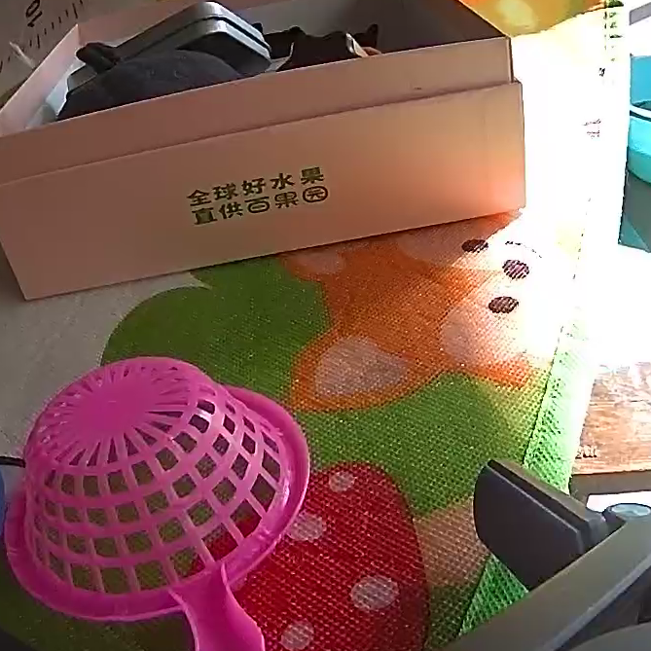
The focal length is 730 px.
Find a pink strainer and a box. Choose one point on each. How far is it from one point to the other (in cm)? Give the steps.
Pink strainer: pixel (164, 480), depth ≈ 15.0 cm
Box: pixel (408, 137), depth ≈ 24.0 cm
Gap in the image plane ≈ 11.8 cm
Depth gap = 24.0 - 15.0 = 9.0 cm
Straight-line distance = √(gap in the image plane² + depth gap²) = √(11.8² + 9.0²) = 14.8 cm
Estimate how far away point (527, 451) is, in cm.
16.6
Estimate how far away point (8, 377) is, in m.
0.243
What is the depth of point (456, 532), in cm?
15.3
